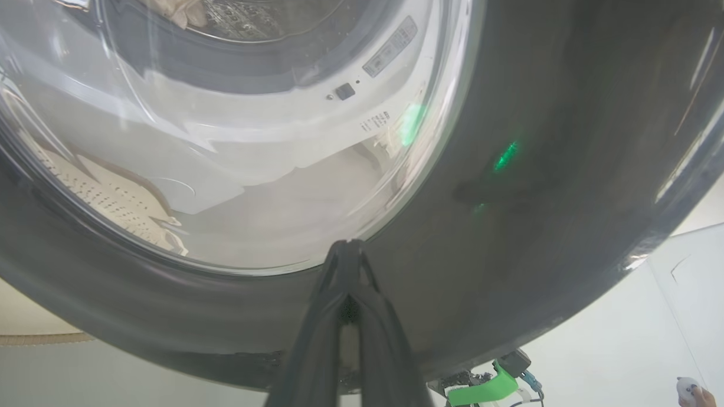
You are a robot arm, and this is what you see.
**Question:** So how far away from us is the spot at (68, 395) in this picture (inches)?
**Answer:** ~13.9 in

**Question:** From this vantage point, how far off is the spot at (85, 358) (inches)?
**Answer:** ~15.2 in

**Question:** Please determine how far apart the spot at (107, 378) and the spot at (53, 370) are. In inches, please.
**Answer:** ~2.8 in

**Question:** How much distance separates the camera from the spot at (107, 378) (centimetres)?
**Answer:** ~39.9 cm

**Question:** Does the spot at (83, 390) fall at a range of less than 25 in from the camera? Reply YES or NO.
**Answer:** YES

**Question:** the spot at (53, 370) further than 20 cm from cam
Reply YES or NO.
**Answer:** YES

